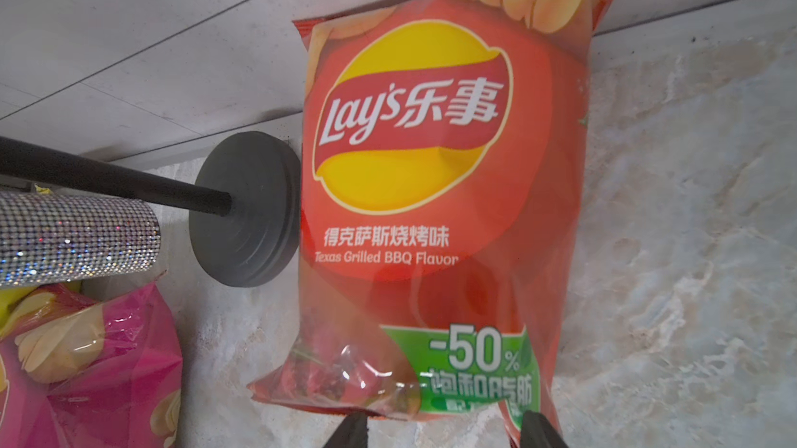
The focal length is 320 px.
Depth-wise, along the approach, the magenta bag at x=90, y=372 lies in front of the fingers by 0.09 m.
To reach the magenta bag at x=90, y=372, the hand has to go left.
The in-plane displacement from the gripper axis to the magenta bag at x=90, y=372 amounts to 0.23 m to the left and 0.08 m down.
